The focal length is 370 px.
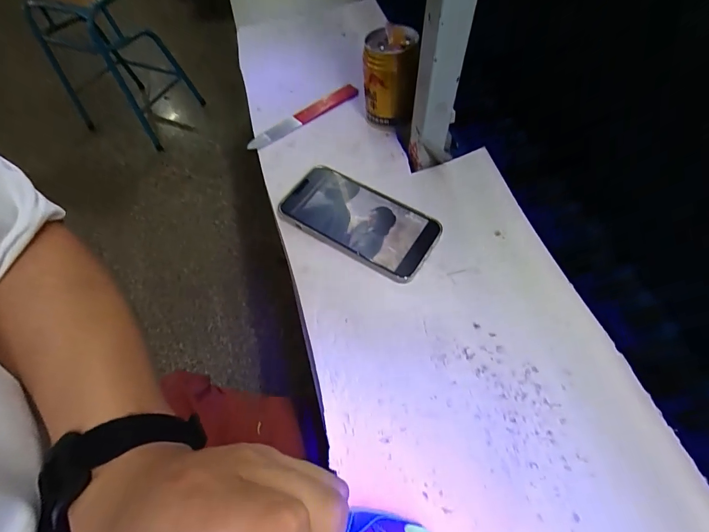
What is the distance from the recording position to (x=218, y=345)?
107.7 centimetres

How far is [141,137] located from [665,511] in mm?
1709

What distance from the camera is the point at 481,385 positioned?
301 millimetres

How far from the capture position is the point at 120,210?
1624 mm

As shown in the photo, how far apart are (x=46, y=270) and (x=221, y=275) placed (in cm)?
96.6

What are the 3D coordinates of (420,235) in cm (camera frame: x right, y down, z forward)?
(6.6, -3.0, 36.5)

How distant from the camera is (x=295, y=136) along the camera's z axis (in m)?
0.450

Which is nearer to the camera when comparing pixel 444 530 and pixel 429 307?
pixel 444 530

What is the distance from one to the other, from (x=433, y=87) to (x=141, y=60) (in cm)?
164.9

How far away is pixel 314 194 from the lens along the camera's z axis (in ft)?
1.284

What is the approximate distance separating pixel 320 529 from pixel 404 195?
329 millimetres

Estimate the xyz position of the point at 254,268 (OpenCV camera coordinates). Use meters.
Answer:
(-0.325, 0.007, 1.191)

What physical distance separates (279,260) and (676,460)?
105.2 cm

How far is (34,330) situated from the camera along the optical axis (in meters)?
0.237

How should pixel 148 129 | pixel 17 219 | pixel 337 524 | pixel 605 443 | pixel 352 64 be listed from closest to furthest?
pixel 337 524, pixel 17 219, pixel 605 443, pixel 352 64, pixel 148 129

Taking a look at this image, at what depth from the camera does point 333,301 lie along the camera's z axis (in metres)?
0.342

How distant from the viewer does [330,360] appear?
1.036 feet

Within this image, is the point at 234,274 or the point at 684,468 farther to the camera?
the point at 234,274

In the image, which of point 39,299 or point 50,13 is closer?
point 39,299

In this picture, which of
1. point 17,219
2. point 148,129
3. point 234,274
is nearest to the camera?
point 17,219

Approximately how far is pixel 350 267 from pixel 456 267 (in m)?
0.104

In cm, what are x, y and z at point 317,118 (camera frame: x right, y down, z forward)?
(-4.7, -18.8, 46.6)

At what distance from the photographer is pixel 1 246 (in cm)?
23.4
